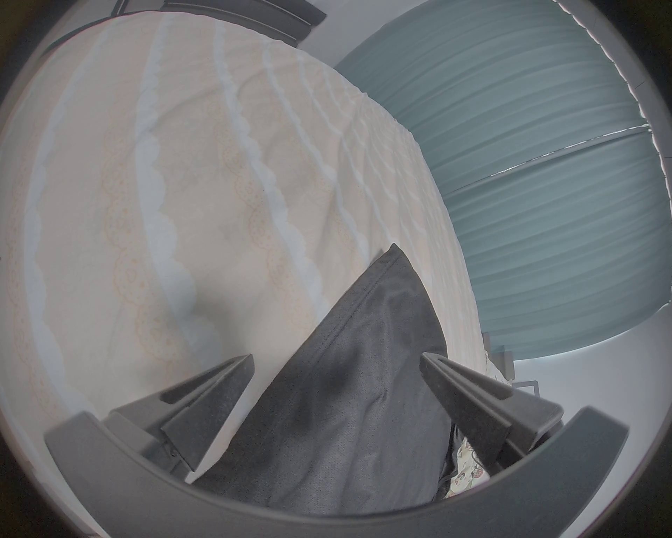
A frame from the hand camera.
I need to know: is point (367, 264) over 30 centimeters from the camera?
nope
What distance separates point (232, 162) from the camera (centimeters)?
10.6
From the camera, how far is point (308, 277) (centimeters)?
12.8
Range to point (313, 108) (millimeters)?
206
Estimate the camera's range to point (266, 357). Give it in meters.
0.095
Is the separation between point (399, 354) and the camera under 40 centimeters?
yep
